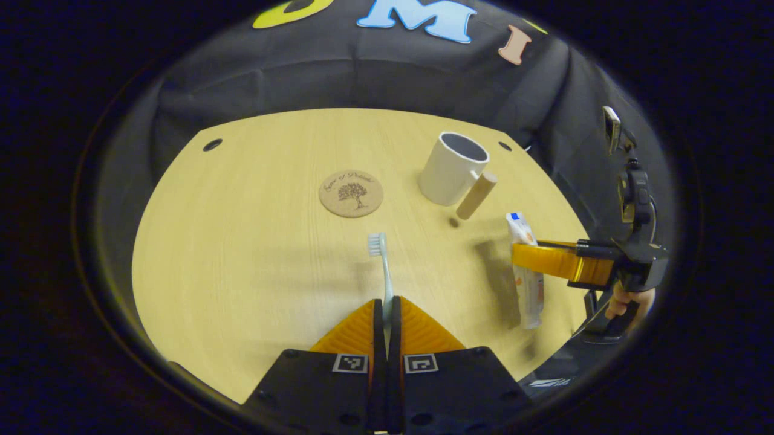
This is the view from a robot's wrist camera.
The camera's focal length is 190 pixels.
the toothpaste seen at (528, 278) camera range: 17.9 cm
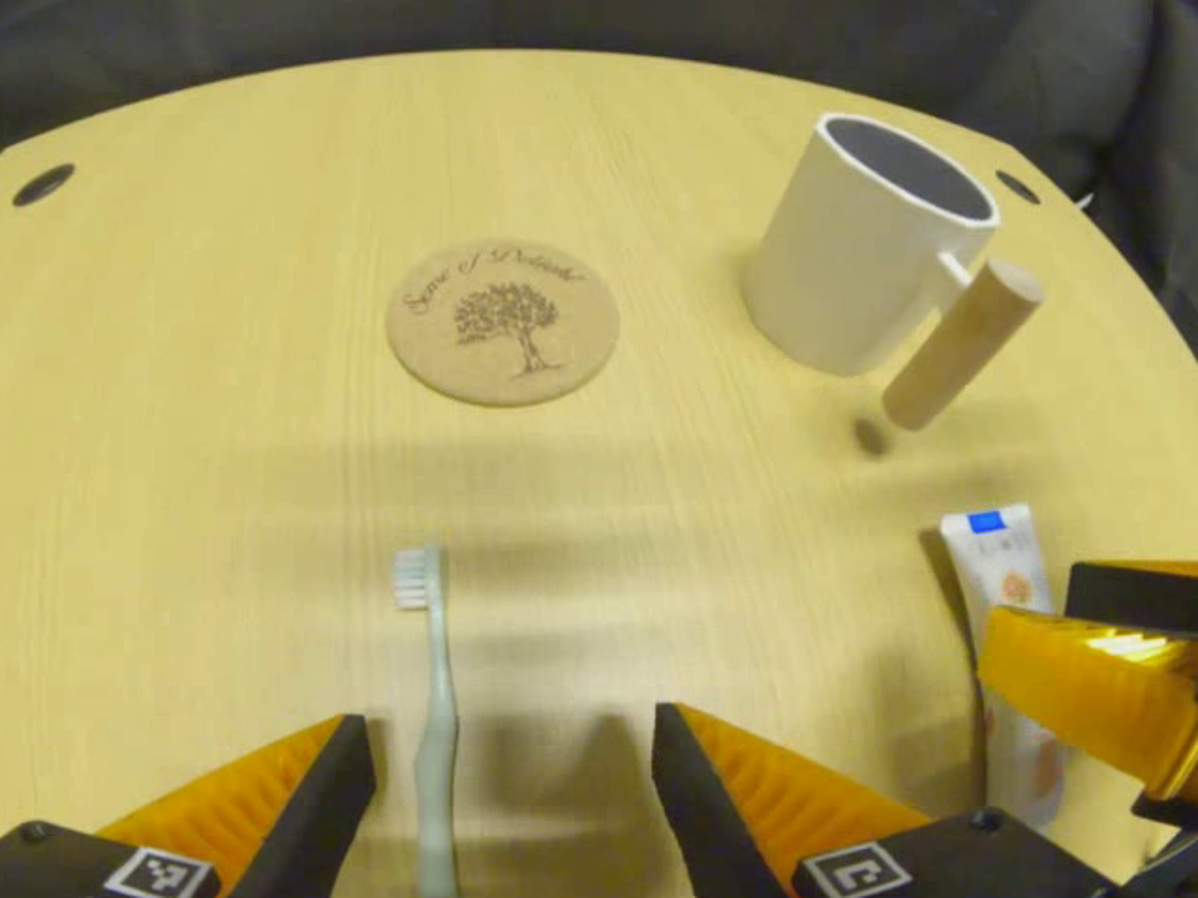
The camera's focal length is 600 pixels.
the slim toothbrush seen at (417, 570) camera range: 20.9 cm
